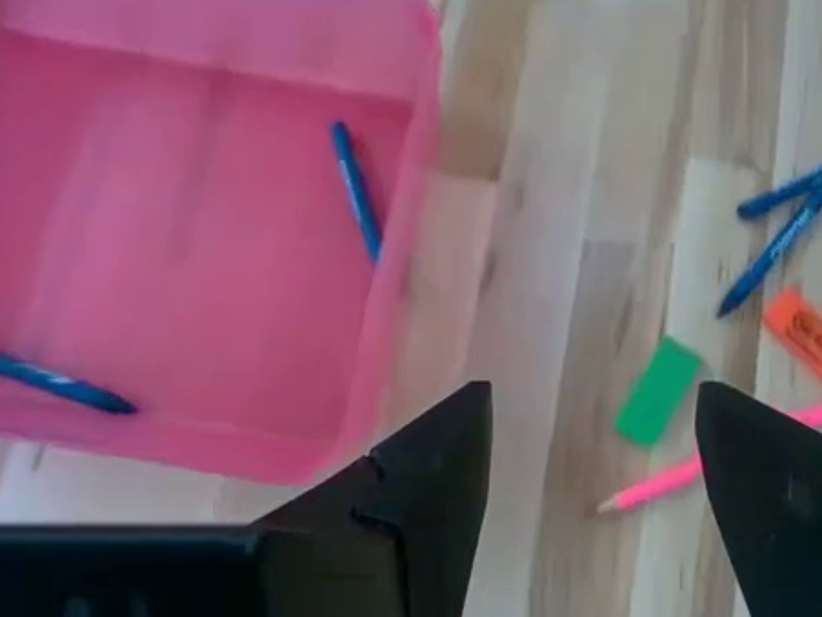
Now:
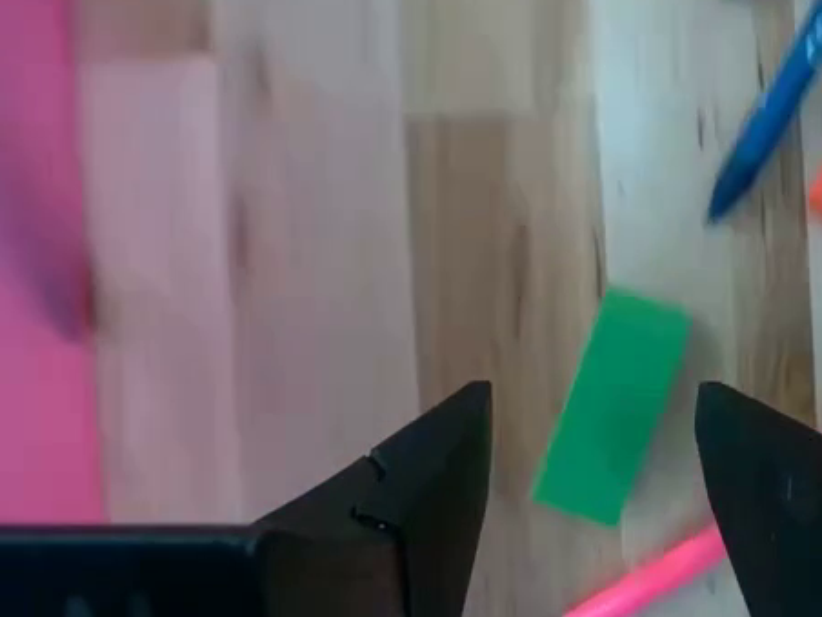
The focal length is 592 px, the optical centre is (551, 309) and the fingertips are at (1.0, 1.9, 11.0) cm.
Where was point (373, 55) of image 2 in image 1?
[575, 205]
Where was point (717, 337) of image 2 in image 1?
[711, 370]
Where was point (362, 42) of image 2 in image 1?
[572, 198]
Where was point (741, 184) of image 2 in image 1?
[734, 303]
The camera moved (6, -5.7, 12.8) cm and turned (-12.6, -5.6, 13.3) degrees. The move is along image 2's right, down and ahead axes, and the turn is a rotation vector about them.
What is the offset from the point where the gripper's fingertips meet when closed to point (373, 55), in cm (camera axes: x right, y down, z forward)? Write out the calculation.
Match in image 1: (575, 205)
Lens distortion: small
With the camera's turn undone = (575, 205) rotated by (12.6, 5.6, -13.3) degrees = (594, 53)
Parallax in x = 594 - 373 = 221 px
Pixels from centre = 594 - 551 = 43 px
Depth = (focal length * move right - pixels from centre * move ahead) / parallax = (592 * 6 - 43 * 12.8) / 221 = (3552 - 550.4) / 221 = 3001.6 / 221 = 13.6 cm
Right of the camera = (x - centre x) * depth / focal length = (373 - 551) * 13.6 / 592 = -4.1 cm
Down from the camera = (y - centre y) * depth / focal length = (55 - 309) * 13.6 / 592 = -5.8 cm
From the fingertips = (right, down, depth) - fingertips = (-4.1, -5.8, 13.6) - (1.0, 1.9, 11.0) = (-5.1, -7.7, 2.6) cm
Between the fingers? no
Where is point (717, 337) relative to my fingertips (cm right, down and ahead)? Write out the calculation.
Match in image 1: (711, 370)
Lens distortion: small
With the camera's turn undone = (711, 370) rotated by (12.6, 5.6, -13.3) degrees = (771, 193)
Parallax in y = 193 - 337 = -144 px
Pixels from centre = 193 - 309 = -116 px
Depth = (focal length * move down - pixels from centre * move ahead) / parallax = (592 * (-5.7) - (-116) * 12.8) / (-144) = (-3374.4 - (-1484.8)) / (-144) = -1889.6 / (-144) = 13.1 cm
Right of the camera = (x - centre x) * depth / focal length = (717 - 551) * 13.1 / 592 = 3.7 cm
Down from the camera = (y - centre y) * depth / focal length = (337 - 309) * 13.1 / 592 = 0.6 cm
From the fingertips = (right, down, depth) - fingertips = (3.7, 0.6, 13.1) - (1.0, 1.9, 11.0) = (2.7, -1.3, 2.1) cm
Between the fingers? no
